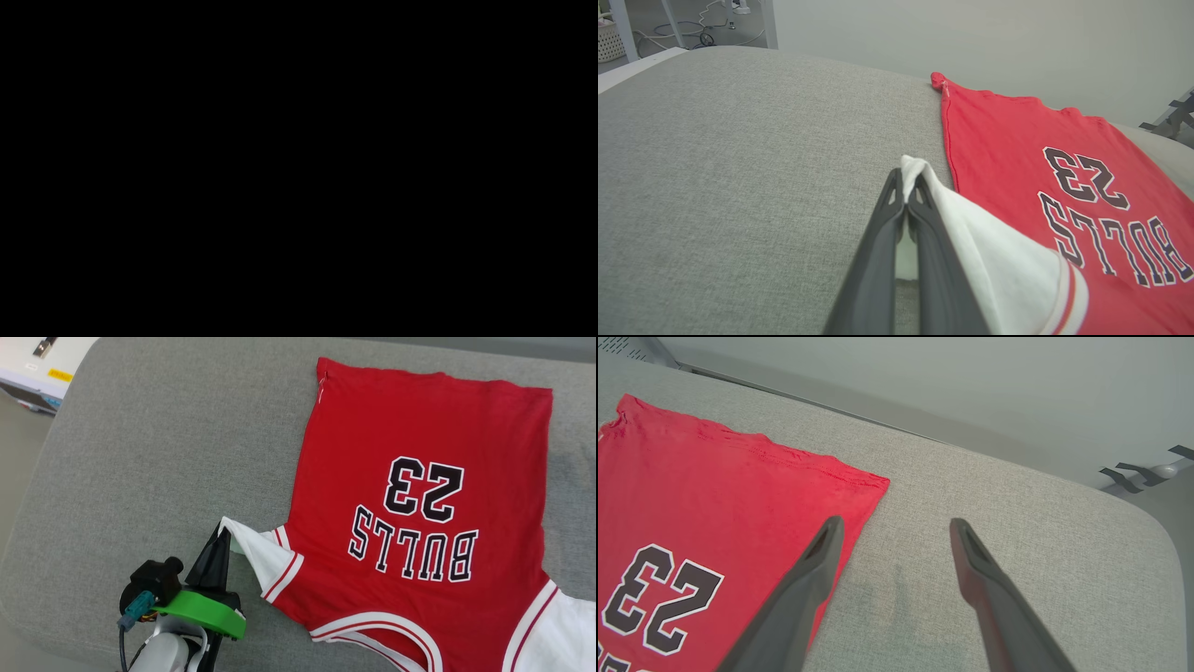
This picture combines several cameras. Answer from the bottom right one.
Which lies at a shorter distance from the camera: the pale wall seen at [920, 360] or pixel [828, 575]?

Pixel [828, 575], I think.

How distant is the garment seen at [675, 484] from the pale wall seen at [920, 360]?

I get 38.9 cm.

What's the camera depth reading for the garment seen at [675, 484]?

Somewhere near 26.8 cm.

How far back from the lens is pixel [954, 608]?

It's 26.0 cm away.

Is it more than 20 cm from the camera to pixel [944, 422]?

Yep.

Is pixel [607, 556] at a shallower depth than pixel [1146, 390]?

Yep.

